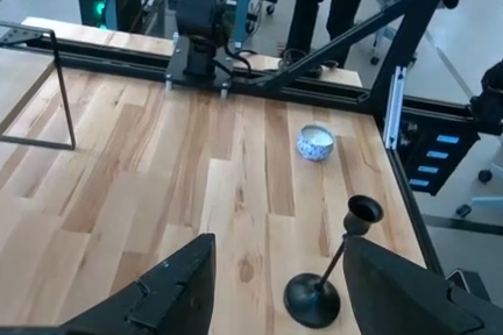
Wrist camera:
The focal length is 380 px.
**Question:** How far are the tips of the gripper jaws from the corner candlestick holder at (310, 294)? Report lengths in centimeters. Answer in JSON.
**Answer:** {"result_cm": 34.8}

